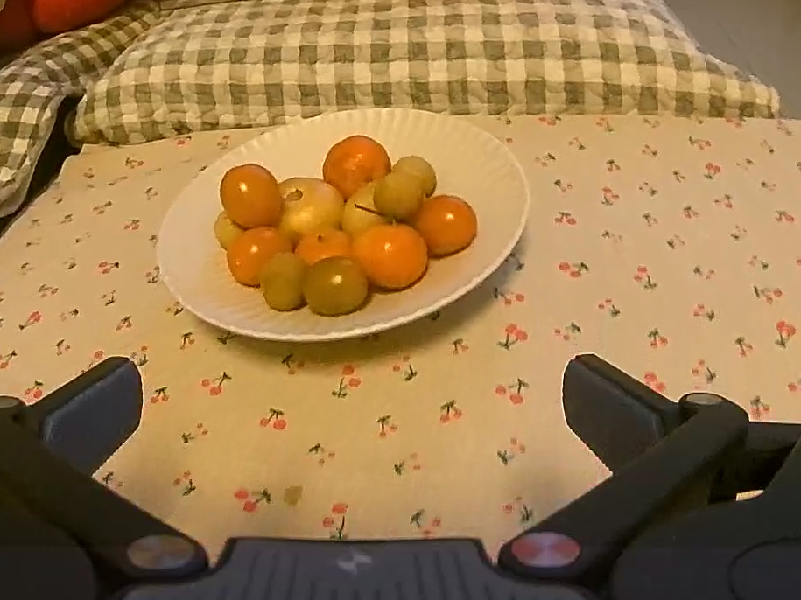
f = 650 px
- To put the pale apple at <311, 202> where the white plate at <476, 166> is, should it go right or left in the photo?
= right
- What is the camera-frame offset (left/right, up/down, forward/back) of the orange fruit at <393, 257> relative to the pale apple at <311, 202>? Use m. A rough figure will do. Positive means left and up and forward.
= -0.04, -0.03, -0.05
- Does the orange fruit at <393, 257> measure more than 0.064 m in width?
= no
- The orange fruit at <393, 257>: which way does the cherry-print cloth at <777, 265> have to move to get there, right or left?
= left
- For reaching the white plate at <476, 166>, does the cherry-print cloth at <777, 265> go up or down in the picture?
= up
